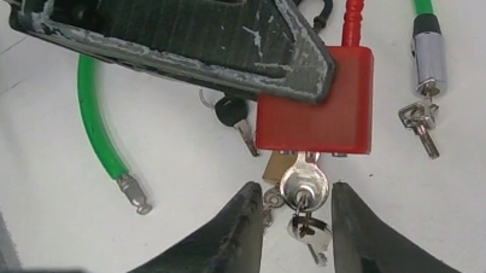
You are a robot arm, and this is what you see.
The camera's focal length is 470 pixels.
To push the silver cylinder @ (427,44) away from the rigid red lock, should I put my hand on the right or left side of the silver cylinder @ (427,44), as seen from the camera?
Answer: left
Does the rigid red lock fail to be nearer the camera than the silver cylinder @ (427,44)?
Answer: no
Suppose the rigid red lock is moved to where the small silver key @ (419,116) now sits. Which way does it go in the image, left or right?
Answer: right
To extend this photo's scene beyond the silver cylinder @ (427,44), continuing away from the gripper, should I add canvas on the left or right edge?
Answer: right
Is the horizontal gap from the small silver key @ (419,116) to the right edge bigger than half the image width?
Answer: no
